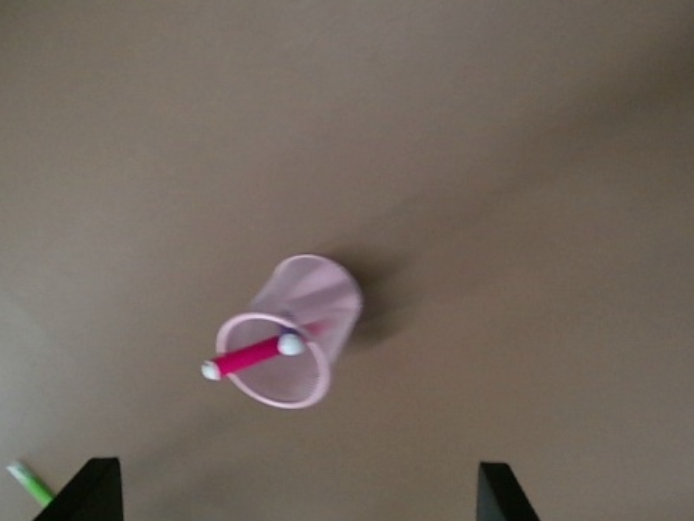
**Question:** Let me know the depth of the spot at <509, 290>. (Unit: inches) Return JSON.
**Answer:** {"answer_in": 18.6}

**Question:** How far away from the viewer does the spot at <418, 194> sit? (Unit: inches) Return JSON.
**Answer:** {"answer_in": 18.0}

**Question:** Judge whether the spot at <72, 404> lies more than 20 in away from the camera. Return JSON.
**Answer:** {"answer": true}

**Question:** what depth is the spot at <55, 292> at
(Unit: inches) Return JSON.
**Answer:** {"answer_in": 25.6}

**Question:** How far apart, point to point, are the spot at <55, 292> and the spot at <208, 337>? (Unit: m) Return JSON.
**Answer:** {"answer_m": 0.187}

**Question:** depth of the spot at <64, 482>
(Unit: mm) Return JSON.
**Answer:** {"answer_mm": 852}

